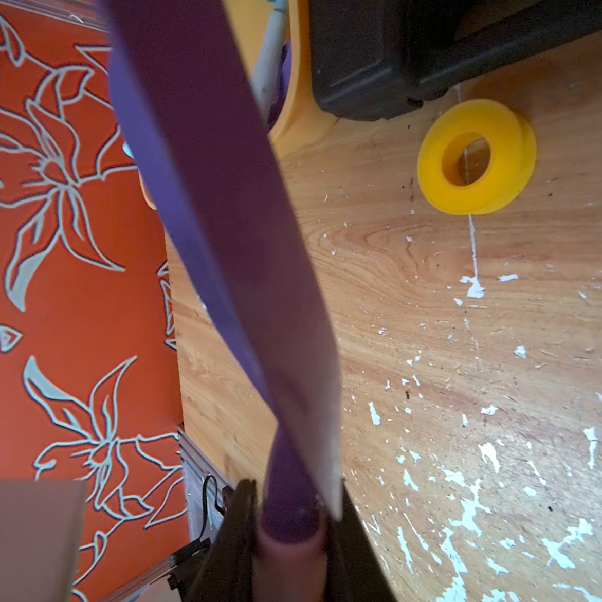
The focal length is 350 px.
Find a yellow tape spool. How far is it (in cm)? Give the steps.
Location: (478, 119)
Opposite edges: (428, 131), (523, 188)
Apparent span = √((523 − 428)² + (188 − 131)²) = 111 px
True span ≈ 6.2 cm
Depth = focal length × true span / apparent span = 350 × 6.2 / 111 = 19.5 cm
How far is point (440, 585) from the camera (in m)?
0.28
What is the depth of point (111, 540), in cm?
70.1
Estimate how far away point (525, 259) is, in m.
0.20
